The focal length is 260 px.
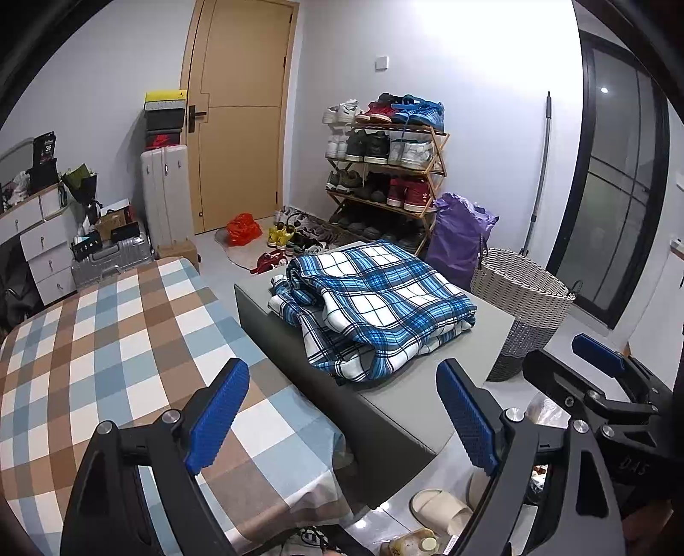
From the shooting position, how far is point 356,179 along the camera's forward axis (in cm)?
136.4

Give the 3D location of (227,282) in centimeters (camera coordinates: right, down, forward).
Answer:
(-60.0, -5.9, 130.3)

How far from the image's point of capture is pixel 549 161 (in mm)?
785

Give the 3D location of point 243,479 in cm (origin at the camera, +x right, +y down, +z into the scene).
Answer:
(-11.1, 21.1, 23.1)

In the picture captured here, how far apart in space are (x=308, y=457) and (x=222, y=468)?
10.6 cm

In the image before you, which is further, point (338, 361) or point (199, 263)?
point (199, 263)

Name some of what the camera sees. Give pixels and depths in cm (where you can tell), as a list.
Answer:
- grey block-shaped table [411,398]: 29.8 cm
- checked bed cover [111,342]

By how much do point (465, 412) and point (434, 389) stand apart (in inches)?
9.87

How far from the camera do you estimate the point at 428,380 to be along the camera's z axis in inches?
12.70

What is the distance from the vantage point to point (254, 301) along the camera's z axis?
43.1cm

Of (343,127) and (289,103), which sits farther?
(289,103)

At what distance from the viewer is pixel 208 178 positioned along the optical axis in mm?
1655

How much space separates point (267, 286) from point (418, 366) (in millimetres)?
295

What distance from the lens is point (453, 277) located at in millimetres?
1103

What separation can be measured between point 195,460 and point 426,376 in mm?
317

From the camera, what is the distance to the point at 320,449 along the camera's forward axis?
283 mm

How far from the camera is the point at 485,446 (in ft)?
0.216

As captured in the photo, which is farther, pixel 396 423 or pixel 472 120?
pixel 472 120
